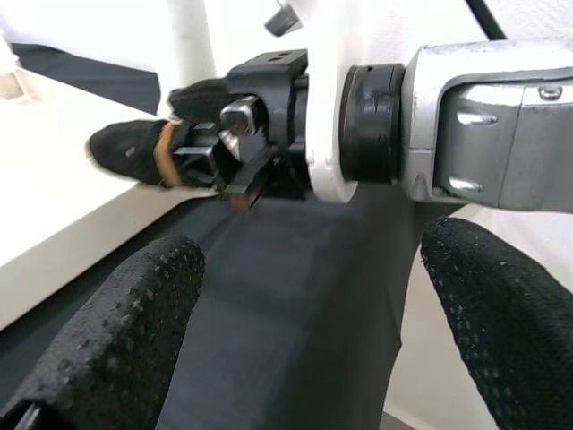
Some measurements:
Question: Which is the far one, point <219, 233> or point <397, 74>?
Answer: Point <219, 233>

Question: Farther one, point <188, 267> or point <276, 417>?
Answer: Point <276, 417>

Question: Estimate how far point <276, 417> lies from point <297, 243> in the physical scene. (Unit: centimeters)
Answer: ~11.9 cm

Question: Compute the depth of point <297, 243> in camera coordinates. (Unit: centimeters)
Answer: ~26.3 cm

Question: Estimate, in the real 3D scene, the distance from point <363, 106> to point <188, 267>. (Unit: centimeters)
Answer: ~7.8 cm

